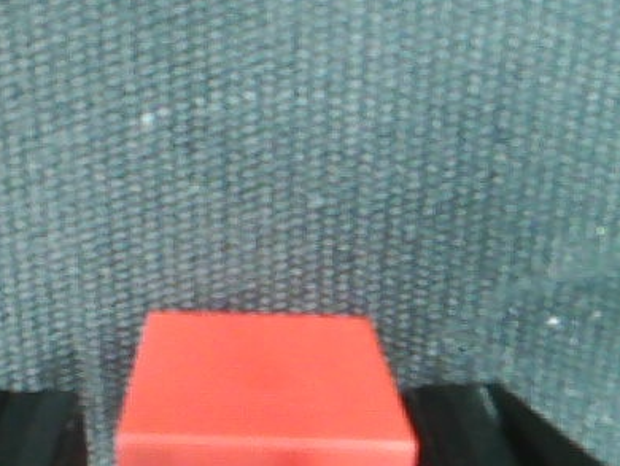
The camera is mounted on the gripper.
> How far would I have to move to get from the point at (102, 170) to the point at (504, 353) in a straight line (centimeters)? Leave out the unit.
6.7
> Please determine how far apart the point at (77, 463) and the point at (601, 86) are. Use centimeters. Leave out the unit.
9.0
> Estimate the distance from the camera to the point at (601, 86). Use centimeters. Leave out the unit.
11.6
